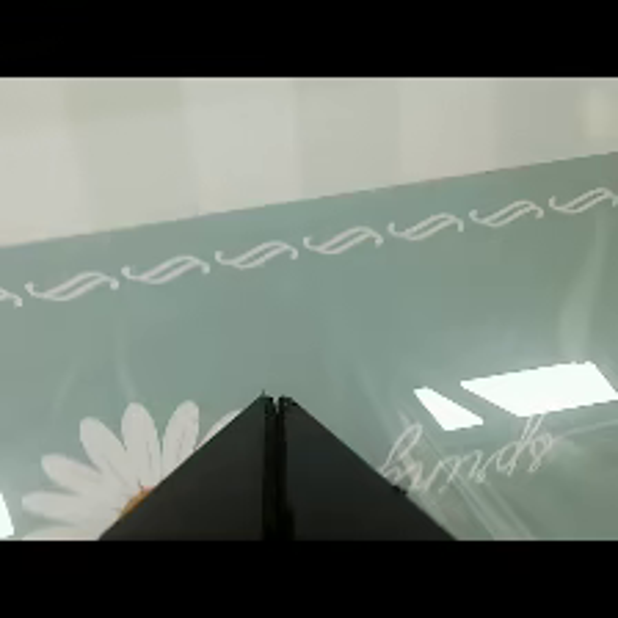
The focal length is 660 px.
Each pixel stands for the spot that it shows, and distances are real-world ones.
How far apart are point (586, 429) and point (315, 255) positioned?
170 mm

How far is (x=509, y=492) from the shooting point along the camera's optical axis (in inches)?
13.07

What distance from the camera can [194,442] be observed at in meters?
0.284

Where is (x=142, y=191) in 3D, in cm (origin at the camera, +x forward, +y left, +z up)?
(24.2, 5.3, 4.7)

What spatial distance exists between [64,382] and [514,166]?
201 mm

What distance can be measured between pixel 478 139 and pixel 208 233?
0.370 feet

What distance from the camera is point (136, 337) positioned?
0.861 ft

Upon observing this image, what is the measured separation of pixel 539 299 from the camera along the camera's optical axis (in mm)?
295

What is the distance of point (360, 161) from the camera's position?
255 millimetres

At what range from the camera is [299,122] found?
245 millimetres

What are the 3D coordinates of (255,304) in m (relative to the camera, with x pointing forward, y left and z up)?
(0.268, 0.013, 0.006)

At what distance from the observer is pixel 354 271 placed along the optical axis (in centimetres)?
27.2

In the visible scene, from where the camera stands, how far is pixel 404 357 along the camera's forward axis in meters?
0.291

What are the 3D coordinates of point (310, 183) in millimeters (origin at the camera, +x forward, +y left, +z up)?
(254, -9, 52)

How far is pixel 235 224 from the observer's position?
10.02 inches

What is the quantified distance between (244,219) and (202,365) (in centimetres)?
6.3

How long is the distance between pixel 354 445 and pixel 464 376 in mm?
59

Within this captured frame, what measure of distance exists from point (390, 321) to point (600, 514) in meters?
0.172
